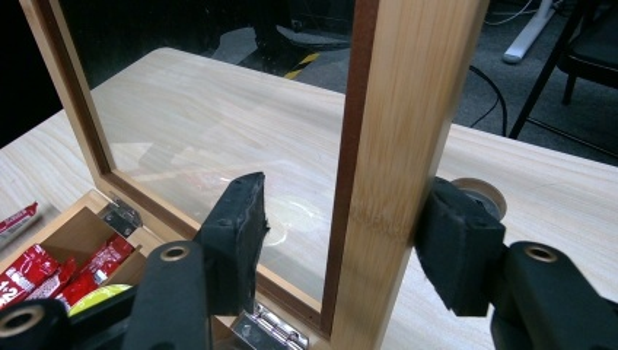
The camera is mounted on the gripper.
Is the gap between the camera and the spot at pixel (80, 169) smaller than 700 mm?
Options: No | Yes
Yes
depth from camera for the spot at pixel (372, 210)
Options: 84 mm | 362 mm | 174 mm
84 mm
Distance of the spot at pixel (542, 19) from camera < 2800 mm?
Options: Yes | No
Yes
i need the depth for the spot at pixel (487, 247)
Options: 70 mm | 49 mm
70 mm
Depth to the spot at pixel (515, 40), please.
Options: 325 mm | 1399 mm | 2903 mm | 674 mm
1399 mm
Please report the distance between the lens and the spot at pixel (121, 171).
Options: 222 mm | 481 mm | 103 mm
222 mm
